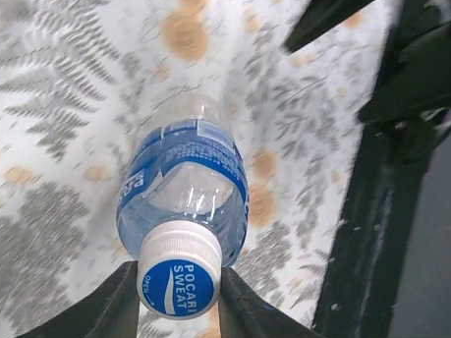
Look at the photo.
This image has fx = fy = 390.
Q: Tell me how wide the blue-topped white cap is. Measure in cm.
A: Roughly 2.8 centimetres.
Q: Let's figure out how wide the blue label located at <177, 287> is. Measure in cm.
A: About 2.5 centimetres.
Q: How far is the bottle located at <184, 197> to the blue-topped white cap located at <180, 260>, in cm?
A: My estimate is 3.4 centimetres.
